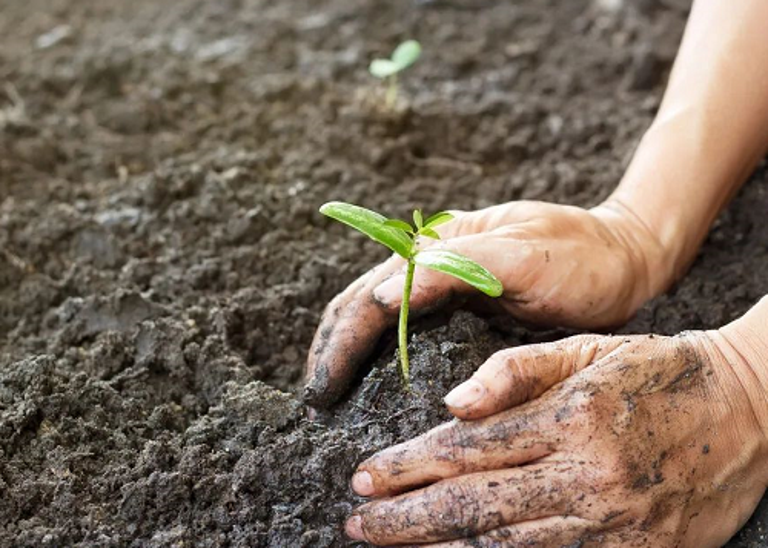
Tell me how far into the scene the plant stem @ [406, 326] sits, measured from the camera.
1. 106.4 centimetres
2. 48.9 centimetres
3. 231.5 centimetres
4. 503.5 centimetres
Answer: 2
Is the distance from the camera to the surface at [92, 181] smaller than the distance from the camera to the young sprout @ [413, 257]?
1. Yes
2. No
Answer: 2
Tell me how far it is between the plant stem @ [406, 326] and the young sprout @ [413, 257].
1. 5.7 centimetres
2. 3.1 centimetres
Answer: 2
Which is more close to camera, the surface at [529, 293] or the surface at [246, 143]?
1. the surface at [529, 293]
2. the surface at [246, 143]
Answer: 1
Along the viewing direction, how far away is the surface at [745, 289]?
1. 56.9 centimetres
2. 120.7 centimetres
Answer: 1
